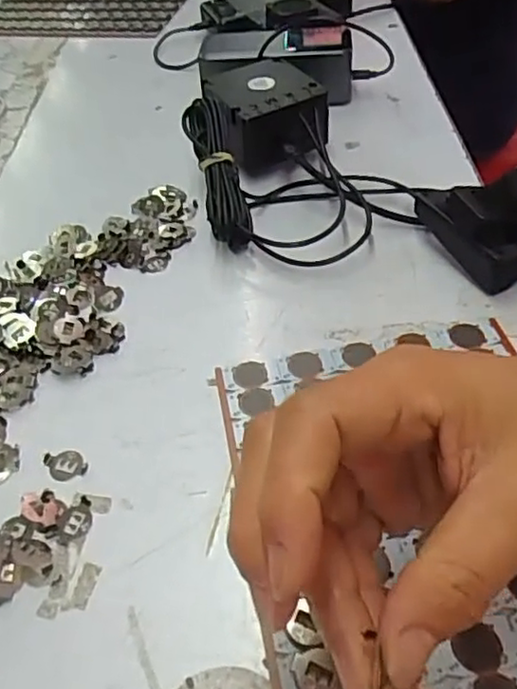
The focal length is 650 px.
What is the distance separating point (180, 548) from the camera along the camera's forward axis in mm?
297

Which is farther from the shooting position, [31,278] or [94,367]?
[31,278]

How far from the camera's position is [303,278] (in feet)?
1.33

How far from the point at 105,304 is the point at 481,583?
0.27m

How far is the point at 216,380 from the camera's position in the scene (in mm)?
356

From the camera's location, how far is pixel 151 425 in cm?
34.1

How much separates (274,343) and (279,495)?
200 mm

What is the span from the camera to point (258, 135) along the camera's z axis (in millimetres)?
446

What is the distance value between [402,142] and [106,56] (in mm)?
345

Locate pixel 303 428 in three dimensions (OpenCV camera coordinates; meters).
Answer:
(0.012, 0.022, 0.183)

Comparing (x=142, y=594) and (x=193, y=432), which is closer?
(x=142, y=594)

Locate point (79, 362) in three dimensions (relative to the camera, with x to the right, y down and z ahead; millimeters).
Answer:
(-102, 10, 367)

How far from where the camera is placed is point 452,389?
0.662 feet

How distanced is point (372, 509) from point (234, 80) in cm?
35.4

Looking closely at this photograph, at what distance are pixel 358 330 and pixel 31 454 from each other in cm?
18.7

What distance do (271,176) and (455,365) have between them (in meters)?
0.29

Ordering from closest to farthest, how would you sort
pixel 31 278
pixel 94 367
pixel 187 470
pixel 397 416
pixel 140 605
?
pixel 397 416
pixel 140 605
pixel 187 470
pixel 94 367
pixel 31 278

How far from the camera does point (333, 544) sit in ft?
0.68

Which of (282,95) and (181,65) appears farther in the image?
(181,65)

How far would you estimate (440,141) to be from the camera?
739 millimetres

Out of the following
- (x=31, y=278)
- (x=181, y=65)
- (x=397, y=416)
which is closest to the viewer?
(x=397, y=416)

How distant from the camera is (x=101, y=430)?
1.114 feet

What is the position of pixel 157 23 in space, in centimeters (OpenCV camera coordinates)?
(-11.5, -36.9, 70.5)
